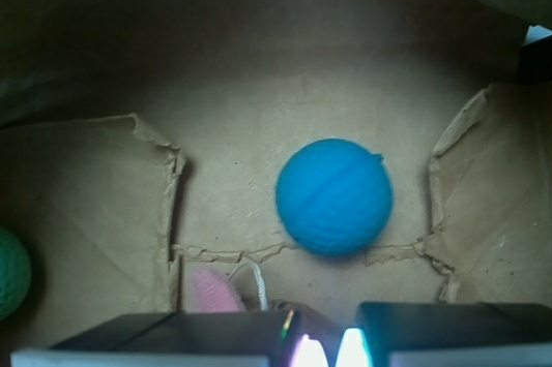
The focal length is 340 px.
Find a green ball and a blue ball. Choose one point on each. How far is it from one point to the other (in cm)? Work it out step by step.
Green ball: at (15, 260), depth ≈ 11.7 cm
Blue ball: at (335, 195), depth ≈ 11.1 cm
Offset across the image ≈ 12.0 cm
Depth offset = 11.7 − 11.1 = 0.6 cm
Straight-line distance = √(offset across the image² + depth offset²) = √(12.0² + 0.6²) = 12.0 cm
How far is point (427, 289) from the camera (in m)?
0.135
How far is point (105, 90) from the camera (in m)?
0.135
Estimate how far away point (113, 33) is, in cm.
12.0
